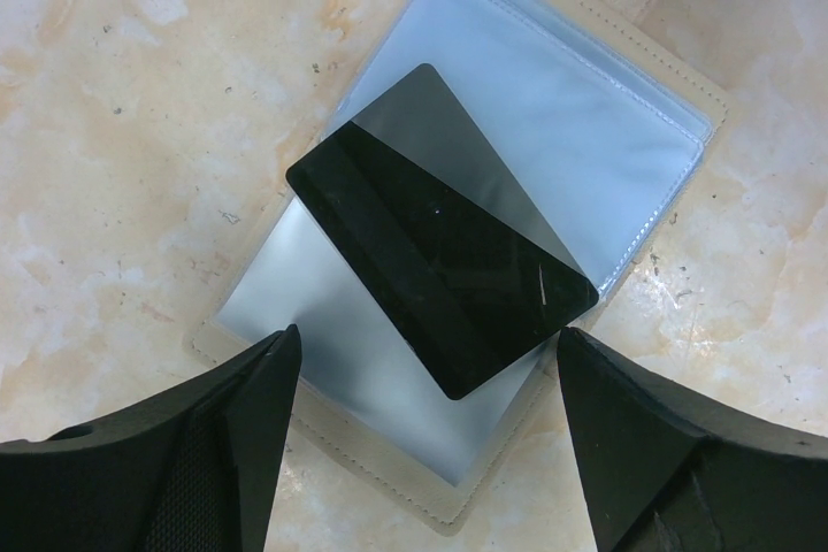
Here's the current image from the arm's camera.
The straight-line distance between the gripper tips and the beige card holder at (441,500) is 2.1 in.
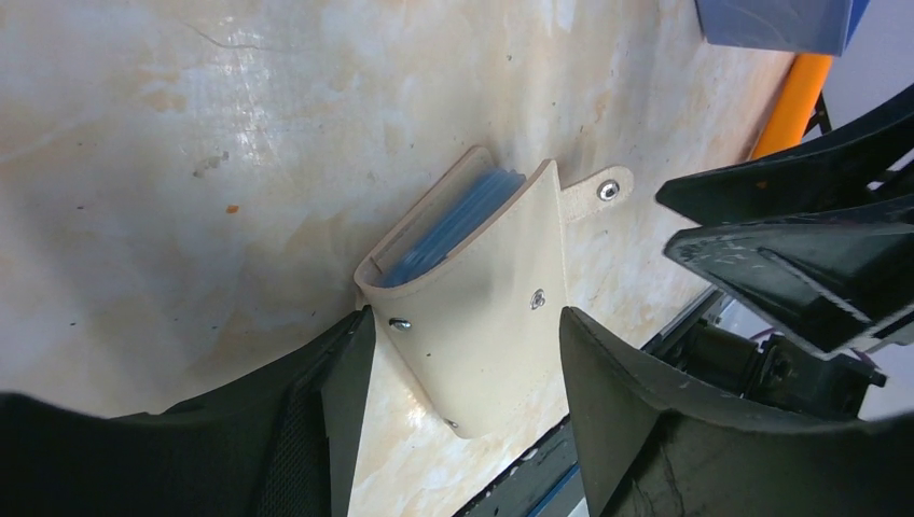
The straight-line distance between the gripper tips and the beige card holder at (468,318) is 0.4 in.
